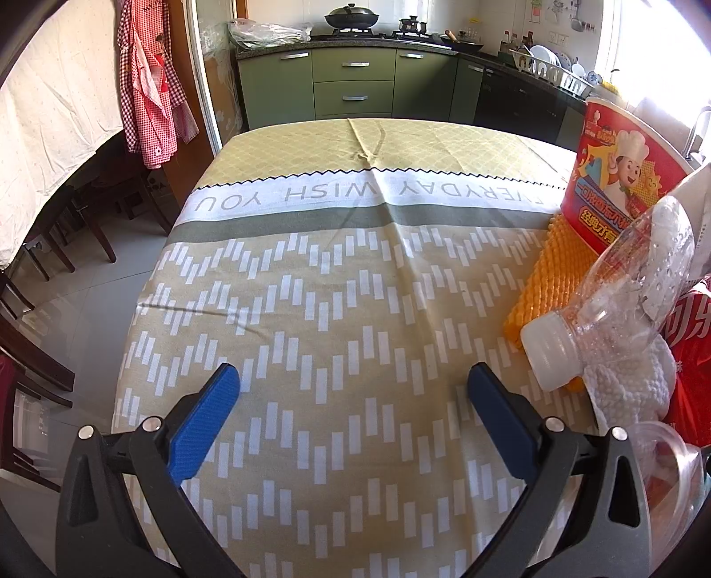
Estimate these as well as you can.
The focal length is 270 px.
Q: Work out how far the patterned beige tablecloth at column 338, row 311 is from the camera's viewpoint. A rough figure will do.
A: The patterned beige tablecloth at column 338, row 311 sits 0.13 m from the camera.
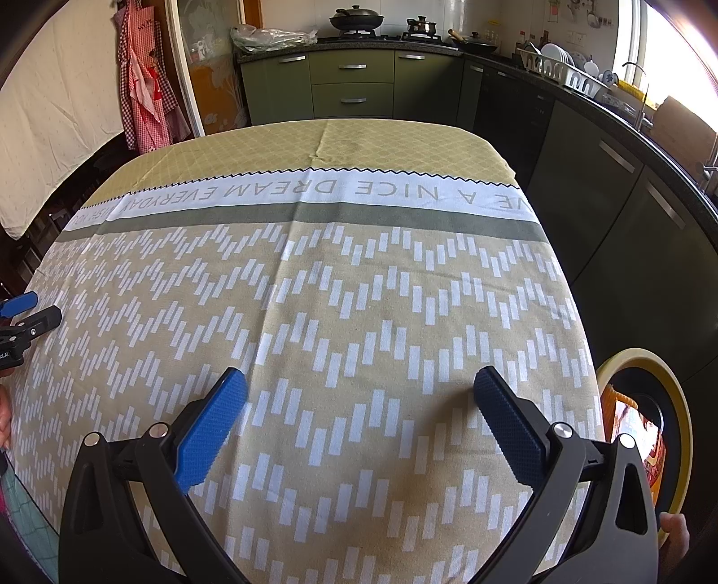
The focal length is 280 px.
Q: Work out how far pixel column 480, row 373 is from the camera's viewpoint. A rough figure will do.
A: Pixel column 480, row 373 sits 0.10 m from the camera.
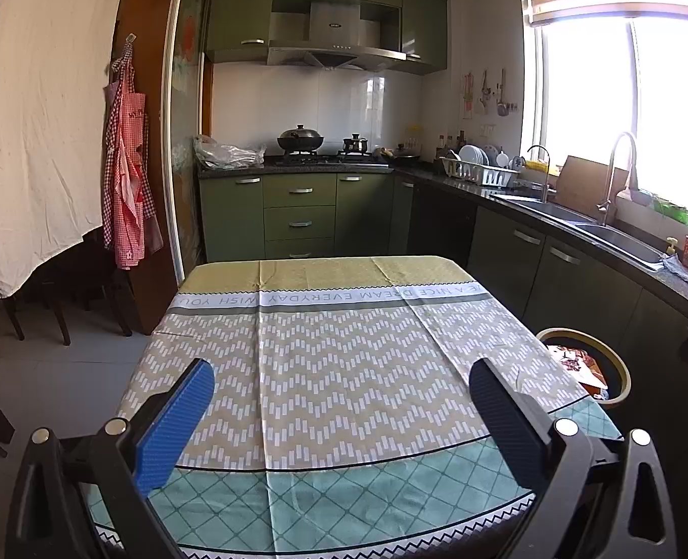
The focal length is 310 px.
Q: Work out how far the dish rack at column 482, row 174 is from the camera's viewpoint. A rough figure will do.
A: The dish rack at column 482, row 174 sits 1.47 m from the camera.
